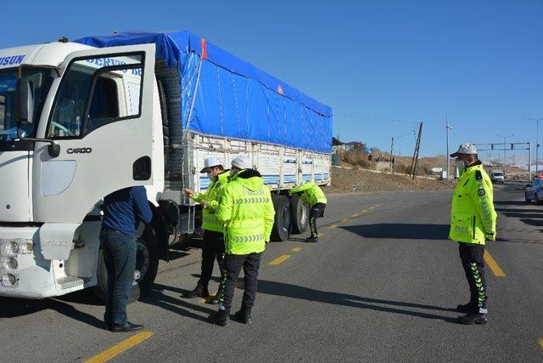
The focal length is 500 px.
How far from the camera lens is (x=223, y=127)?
8.00m

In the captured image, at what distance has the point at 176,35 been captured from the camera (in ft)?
21.7

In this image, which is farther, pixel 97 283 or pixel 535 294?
pixel 535 294

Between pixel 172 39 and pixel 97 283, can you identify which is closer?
pixel 97 283

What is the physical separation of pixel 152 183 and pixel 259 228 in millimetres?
1207

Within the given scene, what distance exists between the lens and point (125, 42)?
6848 millimetres

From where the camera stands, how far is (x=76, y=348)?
452 centimetres

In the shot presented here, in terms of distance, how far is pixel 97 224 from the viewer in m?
5.35

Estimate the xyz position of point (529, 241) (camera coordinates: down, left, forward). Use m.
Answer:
(1.43, -6.14, 11.95)

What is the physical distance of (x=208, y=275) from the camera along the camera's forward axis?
6.29m

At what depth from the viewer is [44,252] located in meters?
4.78

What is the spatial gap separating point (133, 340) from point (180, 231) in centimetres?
208

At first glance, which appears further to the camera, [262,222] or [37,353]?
[262,222]

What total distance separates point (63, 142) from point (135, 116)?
77cm

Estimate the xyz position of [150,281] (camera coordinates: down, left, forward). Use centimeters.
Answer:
(122, 147, 611)

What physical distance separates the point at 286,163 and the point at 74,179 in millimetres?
6794

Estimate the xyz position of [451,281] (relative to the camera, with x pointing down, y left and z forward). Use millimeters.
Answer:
(1455, -2620, 7312)

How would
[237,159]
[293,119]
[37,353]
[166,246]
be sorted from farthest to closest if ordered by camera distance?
1. [293,119]
2. [166,246]
3. [237,159]
4. [37,353]

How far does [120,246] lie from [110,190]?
1.80 ft

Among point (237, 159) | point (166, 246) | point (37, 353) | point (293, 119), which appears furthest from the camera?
point (293, 119)

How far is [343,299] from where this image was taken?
249 inches

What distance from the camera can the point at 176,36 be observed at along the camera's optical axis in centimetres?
660

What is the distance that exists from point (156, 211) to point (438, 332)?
135 inches
